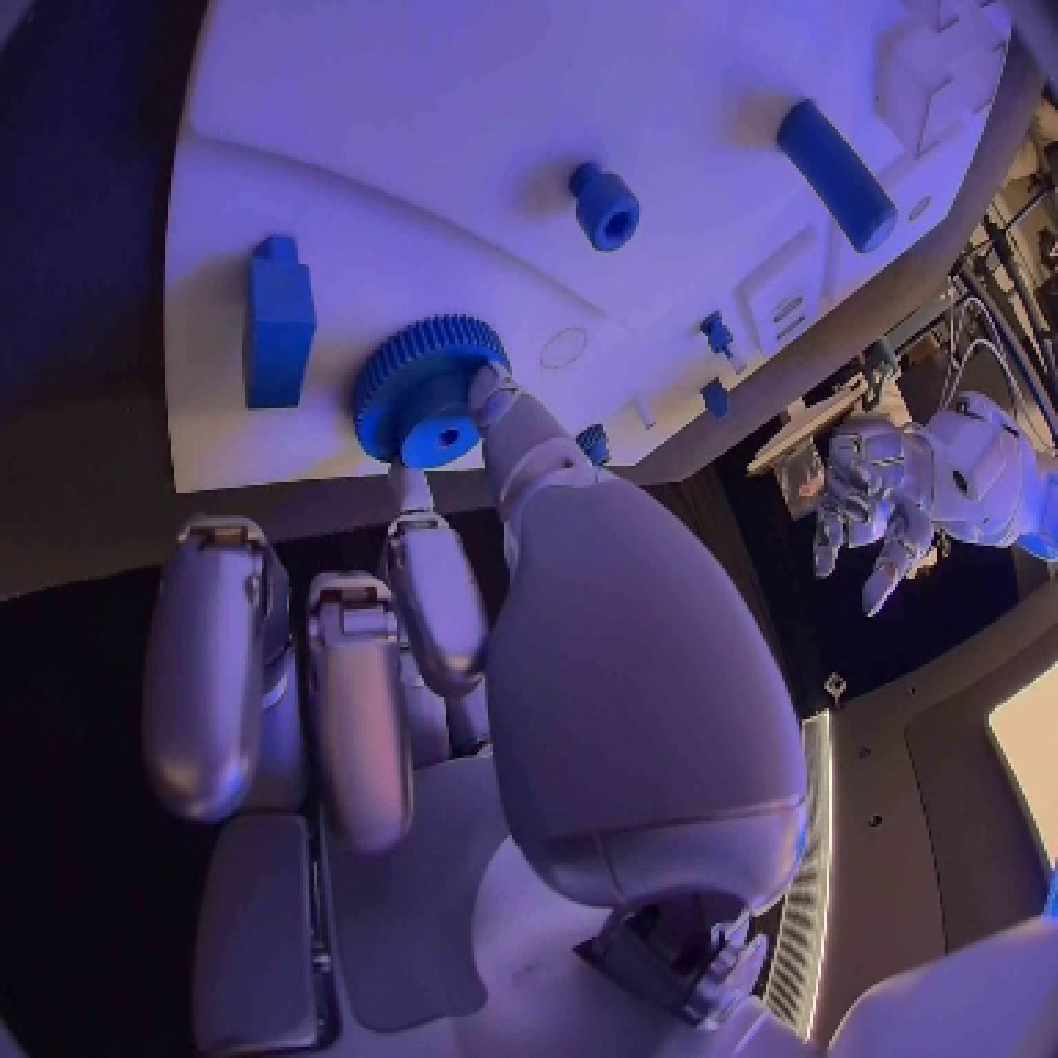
Physically, the small blue block at column 279, row 320 is about 3.1 centimeters in length.
Out of the short blue peg at column 602, row 208 and the gear at column 428, row 389, closest to the camera is the short blue peg.
Relative to the camera, the small blue block at column 279, row 320 sits at a depth of 5.6 centimeters.
